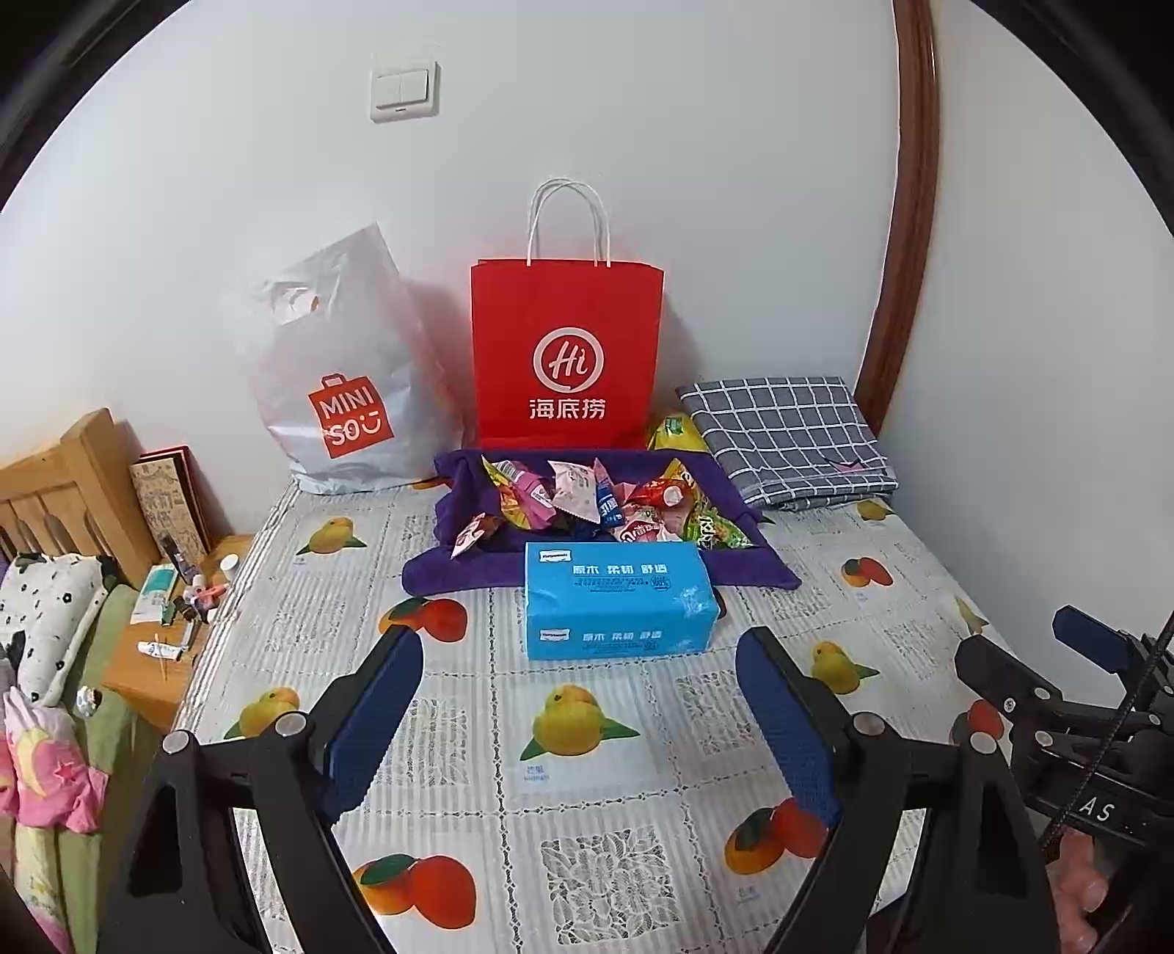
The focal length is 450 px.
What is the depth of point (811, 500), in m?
0.55
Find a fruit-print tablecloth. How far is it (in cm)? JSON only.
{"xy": [588, 808], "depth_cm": 25.2}
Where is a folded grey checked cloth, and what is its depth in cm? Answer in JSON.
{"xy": [793, 434], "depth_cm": 62.9}
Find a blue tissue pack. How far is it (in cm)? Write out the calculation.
Location: (617, 599)
Endpoints: (526, 602), (716, 600)
Apparent span = √((716 − 526)² + (602 − 600)²) = 190 px
True span ≈ 15.0 cm
Distance = focal length × true span ÷ apparent span = 450 × 15.0 ÷ 190 = 35.5 cm
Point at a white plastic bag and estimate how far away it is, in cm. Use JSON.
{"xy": [338, 382], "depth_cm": 44.6}
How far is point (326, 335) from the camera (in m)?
0.40
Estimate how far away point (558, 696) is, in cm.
32.7
